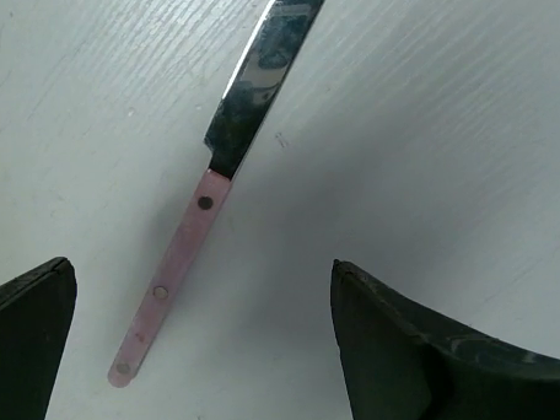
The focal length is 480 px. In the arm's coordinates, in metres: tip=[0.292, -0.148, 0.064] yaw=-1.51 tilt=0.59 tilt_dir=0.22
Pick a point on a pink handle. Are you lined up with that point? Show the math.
Pink handle: at (211, 192)
Spot straight below the gripper: (219, 217)
Gap right in the image: about -0.003 m
Gap up in the image: about 0.011 m
Image right, in the arm's axes = (cos(yaw), sin(yaw)) = (cos(-1.51), sin(-1.51)) = (0.061, -0.998)
Image up, in the arm's axes = (-sin(yaw), cos(yaw)) = (0.998, 0.061)
Move = gap right * image right + gap up * image up = -0.003 * (0.061, -0.998) + 0.011 * (0.998, 0.061) = (0.011, 0.004) m
New position = tip + move = (0.292, -0.148) + (0.011, 0.004) = (0.303, -0.144) m
Distance to move = sqrt(0.011^2 + 0.004^2) = 0.012 m
Lined up (within 0.02 m)? 0.012 < 0.02, so yes
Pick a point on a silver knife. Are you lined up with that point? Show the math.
Silver knife: at (278, 38)
Spot straight below the gripper: (219, 217)
Gap right in the image: about 0.021 m
Gap up in the image: about 0.070 m
Image right, in the arm's axes = (cos(yaw), sin(yaw)) = (cos(-1.51), sin(-1.51)) = (0.061, -0.998)
Image up, in the arm's axes = (-sin(yaw), cos(yaw)) = (0.998, 0.061)
Move = gap right * image right + gap up * image up = 0.021 * (0.061, -0.998) + 0.070 * (0.998, 0.061) = (0.071, -0.017) m
New position = tip + move = (0.292, -0.148) + (0.071, -0.017) = (0.363, -0.165) m
Distance to move = sqrt(0.071^2 + (-0.017)^2) = 0.073 m
Lined up (within 0.02 m)? 0.073 >= 0.02, so no
